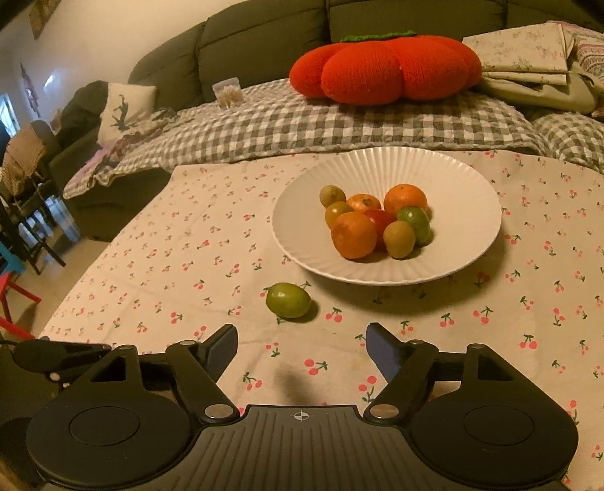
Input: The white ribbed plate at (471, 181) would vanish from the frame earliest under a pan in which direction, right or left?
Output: Left.
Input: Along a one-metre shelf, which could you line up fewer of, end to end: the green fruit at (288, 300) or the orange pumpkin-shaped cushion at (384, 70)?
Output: The orange pumpkin-shaped cushion.
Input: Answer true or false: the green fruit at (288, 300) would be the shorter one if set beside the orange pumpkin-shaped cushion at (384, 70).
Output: True.
